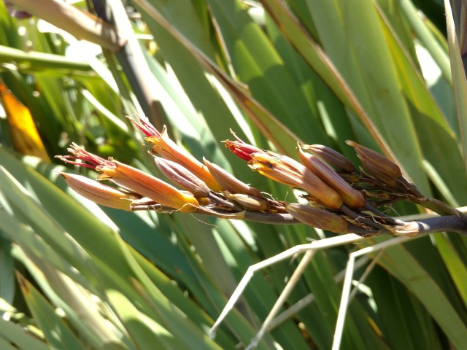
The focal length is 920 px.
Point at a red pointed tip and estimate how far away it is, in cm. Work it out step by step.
Pixel: (241, 149)
Edge pixels: (223, 142), (263, 151)
Apparent size = √((263 - 223)² + (151 - 142)²) = 41 px
True size ≈ 1.3 cm
Distance = focal length × true size / apparent size = 920 × 1.3 / 41 = 29.2 cm
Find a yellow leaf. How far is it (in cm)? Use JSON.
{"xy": [20, 122], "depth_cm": 61.5}
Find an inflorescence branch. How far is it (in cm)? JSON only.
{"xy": [241, 200], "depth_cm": 27.1}
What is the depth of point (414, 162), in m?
0.432
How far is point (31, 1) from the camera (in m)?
0.404
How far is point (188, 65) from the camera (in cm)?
47.4
